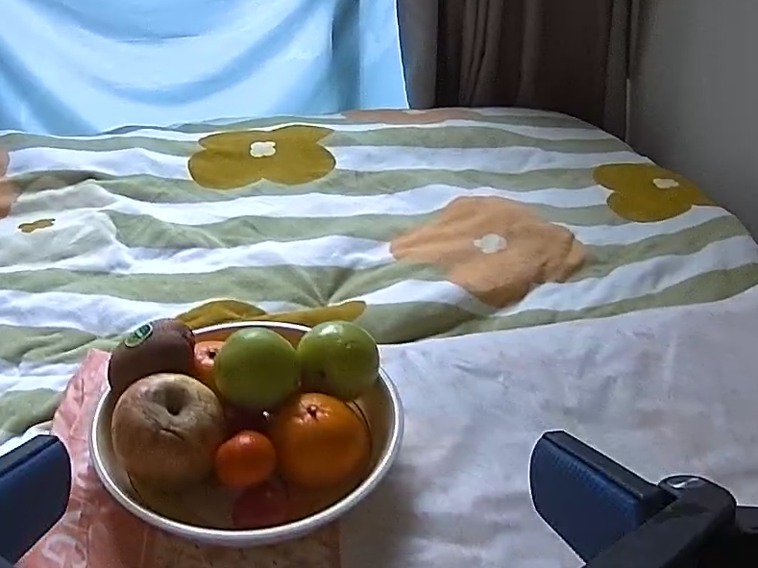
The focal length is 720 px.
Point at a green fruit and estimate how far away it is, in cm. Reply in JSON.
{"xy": [257, 362], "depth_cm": 43.2}
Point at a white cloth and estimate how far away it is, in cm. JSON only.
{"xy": [733, 392], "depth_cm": 48.2}
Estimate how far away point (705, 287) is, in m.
0.872
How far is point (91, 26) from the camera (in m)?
1.580
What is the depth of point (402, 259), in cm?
101.7
